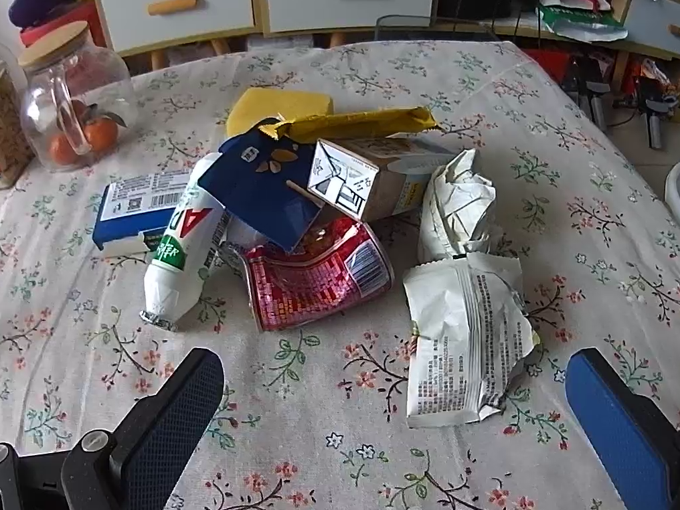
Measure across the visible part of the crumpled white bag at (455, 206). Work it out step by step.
Actual size ≈ 4.4 cm
Endpoints: (422, 203), (494, 210)
Size in pixels = √((494 − 422)² + (210 − 203)²) = 72 px
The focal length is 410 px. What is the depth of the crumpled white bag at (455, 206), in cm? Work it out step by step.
Depth = focal length × actual size ÷ size in pixels = 410 × 4.4 ÷ 72 = 25.1 cm
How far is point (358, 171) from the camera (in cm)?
21.5
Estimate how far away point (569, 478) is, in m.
0.192
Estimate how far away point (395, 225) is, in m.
0.298
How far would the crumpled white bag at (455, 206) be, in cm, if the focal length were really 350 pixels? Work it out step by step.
Depth = focal length × actual size ÷ size in pixels = 350 × 4.4 ÷ 72 = 21.4 cm
